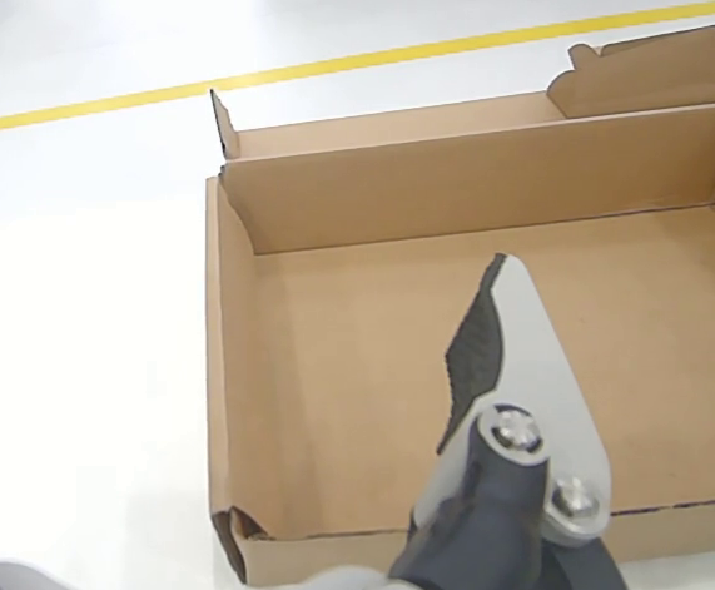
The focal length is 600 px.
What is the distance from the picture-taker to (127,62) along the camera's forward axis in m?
2.15

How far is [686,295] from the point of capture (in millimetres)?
381

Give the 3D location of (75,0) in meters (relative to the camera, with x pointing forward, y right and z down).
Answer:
(2.559, -1.319, -1.435)

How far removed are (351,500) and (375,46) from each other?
212.8 cm

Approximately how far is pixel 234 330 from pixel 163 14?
2589 millimetres

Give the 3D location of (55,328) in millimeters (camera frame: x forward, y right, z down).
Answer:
(351, -186, 24)

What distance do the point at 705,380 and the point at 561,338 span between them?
0.06 m

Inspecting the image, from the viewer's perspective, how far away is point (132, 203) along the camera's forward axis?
0.44 meters

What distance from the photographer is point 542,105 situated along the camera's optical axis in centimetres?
63.3

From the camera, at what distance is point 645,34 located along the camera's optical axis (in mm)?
2222

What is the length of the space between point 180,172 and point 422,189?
1.44 meters

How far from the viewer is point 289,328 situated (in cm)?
35.3

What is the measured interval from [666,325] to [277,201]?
0.22 metres

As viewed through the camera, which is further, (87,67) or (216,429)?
(87,67)

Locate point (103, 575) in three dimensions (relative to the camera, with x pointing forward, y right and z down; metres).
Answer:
(0.260, -0.111, 0.128)

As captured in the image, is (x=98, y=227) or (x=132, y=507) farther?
(x=98, y=227)

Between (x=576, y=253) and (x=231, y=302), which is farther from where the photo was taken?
(x=576, y=253)

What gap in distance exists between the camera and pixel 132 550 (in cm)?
26.9

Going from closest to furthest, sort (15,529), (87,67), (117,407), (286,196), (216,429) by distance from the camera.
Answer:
(216,429) < (15,529) < (117,407) < (286,196) < (87,67)

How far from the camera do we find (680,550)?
27.5cm

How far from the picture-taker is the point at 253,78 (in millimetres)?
2035

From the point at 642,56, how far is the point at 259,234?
313mm

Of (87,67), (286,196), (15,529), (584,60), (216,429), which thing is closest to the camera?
(216,429)
